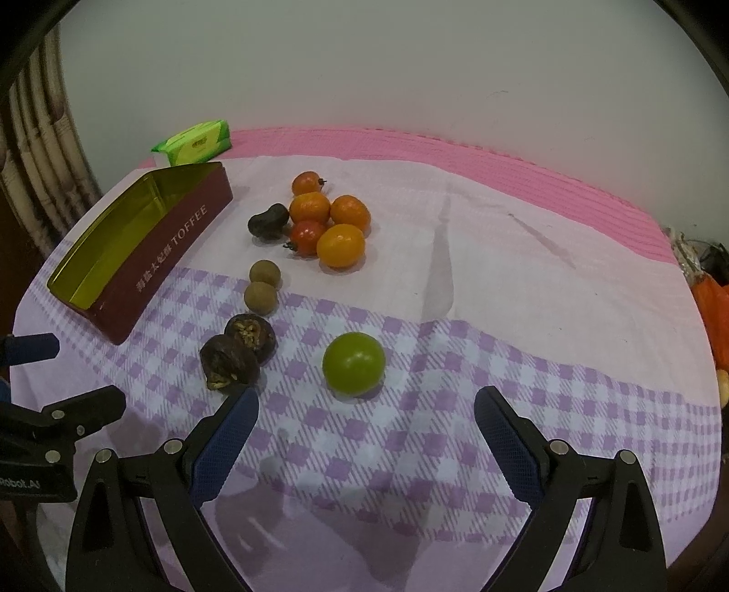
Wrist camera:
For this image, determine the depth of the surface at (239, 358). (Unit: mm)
around 148mm
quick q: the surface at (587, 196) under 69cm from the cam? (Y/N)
Y
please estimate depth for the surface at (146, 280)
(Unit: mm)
around 206mm
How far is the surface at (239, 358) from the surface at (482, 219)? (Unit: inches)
around 10.4in
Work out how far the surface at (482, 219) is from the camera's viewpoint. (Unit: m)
around 0.274m
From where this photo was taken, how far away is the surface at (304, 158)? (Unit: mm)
around 370mm
